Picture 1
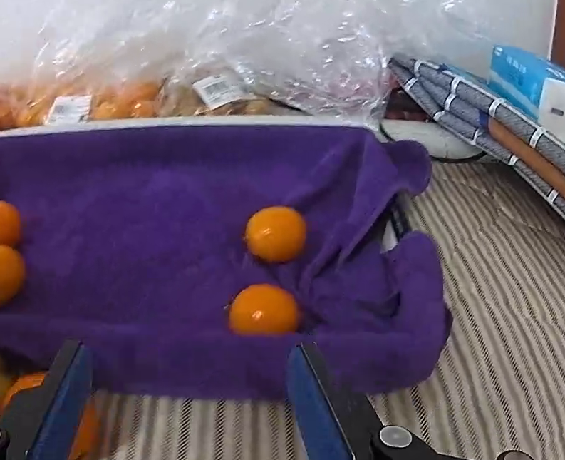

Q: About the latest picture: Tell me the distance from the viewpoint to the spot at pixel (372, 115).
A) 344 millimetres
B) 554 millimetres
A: A)
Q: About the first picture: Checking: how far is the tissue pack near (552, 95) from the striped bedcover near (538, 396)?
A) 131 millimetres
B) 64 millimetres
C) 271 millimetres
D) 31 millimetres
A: C)
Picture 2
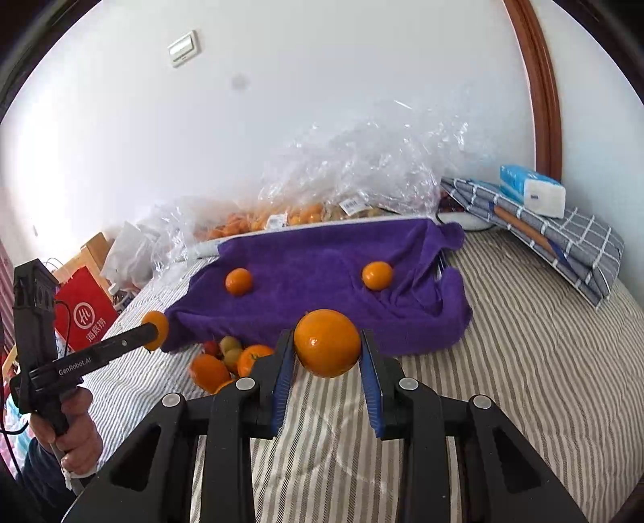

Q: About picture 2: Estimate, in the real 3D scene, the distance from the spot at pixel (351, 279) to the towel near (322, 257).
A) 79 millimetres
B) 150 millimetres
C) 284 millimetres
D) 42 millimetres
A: A)
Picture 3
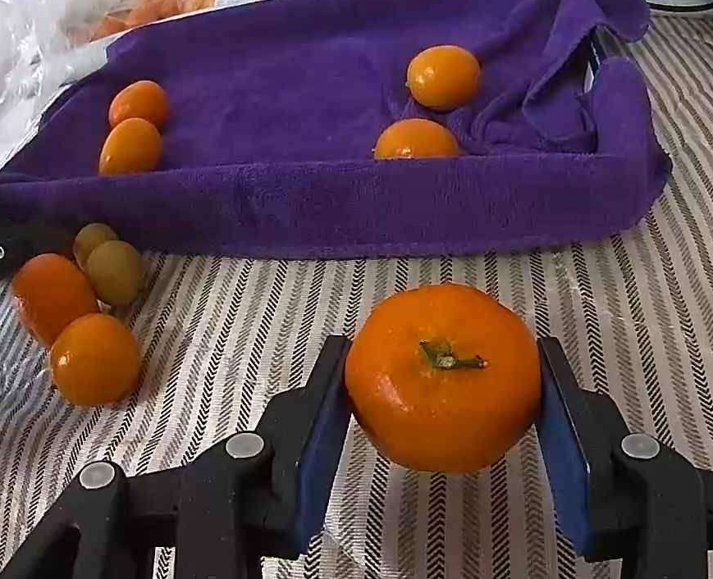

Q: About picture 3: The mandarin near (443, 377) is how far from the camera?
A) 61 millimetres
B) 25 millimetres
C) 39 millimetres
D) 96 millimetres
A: D)
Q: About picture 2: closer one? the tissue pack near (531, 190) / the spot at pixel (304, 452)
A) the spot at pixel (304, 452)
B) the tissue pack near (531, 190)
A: A)
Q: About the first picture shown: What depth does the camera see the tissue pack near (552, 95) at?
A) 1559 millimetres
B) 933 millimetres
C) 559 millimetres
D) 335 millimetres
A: D)
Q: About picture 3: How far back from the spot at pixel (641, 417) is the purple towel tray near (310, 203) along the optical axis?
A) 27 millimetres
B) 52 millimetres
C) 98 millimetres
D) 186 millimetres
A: B)
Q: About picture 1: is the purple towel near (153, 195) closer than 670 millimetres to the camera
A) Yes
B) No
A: A)
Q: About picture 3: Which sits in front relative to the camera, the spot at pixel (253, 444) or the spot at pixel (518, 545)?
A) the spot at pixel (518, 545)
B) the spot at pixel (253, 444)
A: B)
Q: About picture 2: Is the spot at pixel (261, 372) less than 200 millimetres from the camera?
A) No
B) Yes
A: B)
